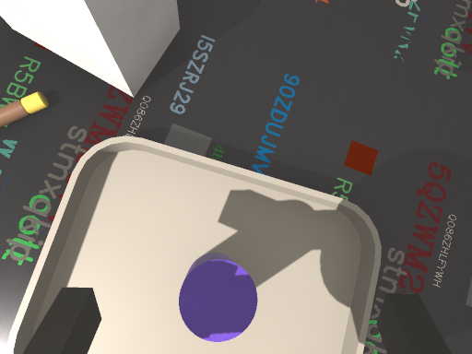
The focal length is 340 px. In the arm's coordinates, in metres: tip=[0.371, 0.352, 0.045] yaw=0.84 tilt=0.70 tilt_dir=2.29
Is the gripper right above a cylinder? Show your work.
Cylinder: pixel (218, 298)
Where the gripper would land if it went straight down: (233, 293)
Gap right in the image ≈ -0.006 m
Gap up in the image ≈ -0.003 m
Image right, in the arm's axes = (cos(yaw), sin(yaw)) = (cos(0.84), sin(0.84)) = (0.667, 0.745)
Image up, in the arm's axes = (-sin(yaw), cos(yaw)) = (-0.745, 0.667)
Move = gap right × image right + gap up × image up = -0.006 × (0.667, 0.745) + (-0.003) × (-0.745, 0.667) = (-0.002, -0.006) m
Goal = tip + move = (0.371, 0.352) + (-0.002, -0.006) = (0.369, 0.346) m
Length of the move = √((-0.002)² + (-0.006)²) = 0.006 m
Lined up (within 0.02 m)? 0.006 < 0.02, so yes
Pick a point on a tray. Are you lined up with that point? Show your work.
Tray: pixel (187, 215)
Where the gripper would land if it went straight down: (233, 293)
Gap right in the image ≈ -0.023 m
Gap up in the image ≈ 0.037 m
Image right, in the arm's axes = (cos(yaw), sin(yaw)) = (cos(0.84), sin(0.84)) = (0.667, 0.745)
Image up, in the arm's axes = (-sin(yaw), cos(yaw)) = (-0.745, 0.667)
Move = gap right × image right + gap up × image up = -0.023 × (0.667, 0.745) + 0.037 × (-0.745, 0.667) = (-0.043, 0.008) m
Goal = tip + move = (0.371, 0.352) + (-0.043, 0.008) = (0.328, 0.360) m
Length of the move = √((-0.043)² + 0.008²) = 0.044 m
Lined up (within 0.02 m)? 0.044 ≥ 0.02, so no
